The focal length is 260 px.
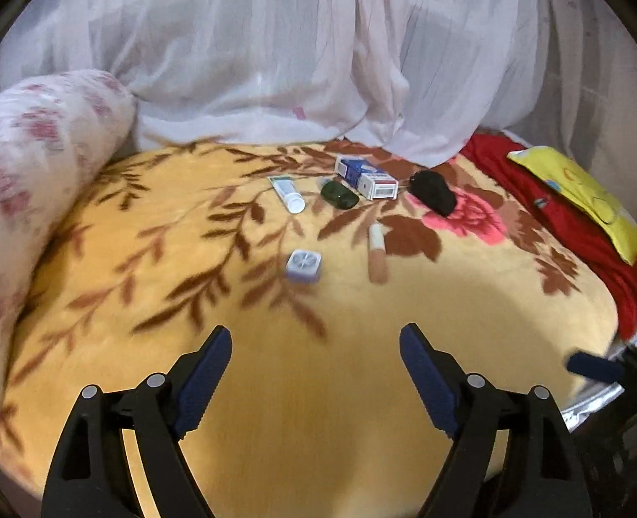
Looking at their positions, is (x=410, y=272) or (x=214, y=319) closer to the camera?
(x=214, y=319)

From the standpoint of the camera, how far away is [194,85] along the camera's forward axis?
0.412 metres

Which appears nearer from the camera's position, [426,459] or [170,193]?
[426,459]

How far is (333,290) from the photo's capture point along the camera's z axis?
0.802 feet

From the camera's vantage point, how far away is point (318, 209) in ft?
1.104

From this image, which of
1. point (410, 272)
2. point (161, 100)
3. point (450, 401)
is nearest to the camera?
point (450, 401)

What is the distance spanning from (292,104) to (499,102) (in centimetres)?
57.8

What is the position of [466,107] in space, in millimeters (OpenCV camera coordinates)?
(346, -358, 456)

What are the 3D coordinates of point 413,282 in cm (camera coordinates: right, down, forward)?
(10.3, 2.5, 26.4)

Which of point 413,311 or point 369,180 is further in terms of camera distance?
point 369,180

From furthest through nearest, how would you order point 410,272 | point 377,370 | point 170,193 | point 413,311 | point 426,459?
point 170,193 > point 410,272 > point 413,311 > point 377,370 > point 426,459

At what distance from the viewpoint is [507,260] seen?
1.001 ft

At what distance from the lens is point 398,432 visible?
12.6 cm

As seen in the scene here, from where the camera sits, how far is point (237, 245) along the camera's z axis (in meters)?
0.272

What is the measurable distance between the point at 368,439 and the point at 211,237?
0.818ft

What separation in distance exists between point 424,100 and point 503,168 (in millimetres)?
259

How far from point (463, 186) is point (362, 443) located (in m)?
0.518

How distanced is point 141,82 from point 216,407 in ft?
2.132

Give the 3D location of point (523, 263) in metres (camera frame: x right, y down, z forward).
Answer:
(0.306, 0.005, 0.297)

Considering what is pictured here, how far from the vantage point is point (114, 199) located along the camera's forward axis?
31.1 centimetres

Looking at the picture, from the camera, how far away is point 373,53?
0.376 metres

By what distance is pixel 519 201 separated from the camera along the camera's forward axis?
464 millimetres

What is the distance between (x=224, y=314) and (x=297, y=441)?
0.122m
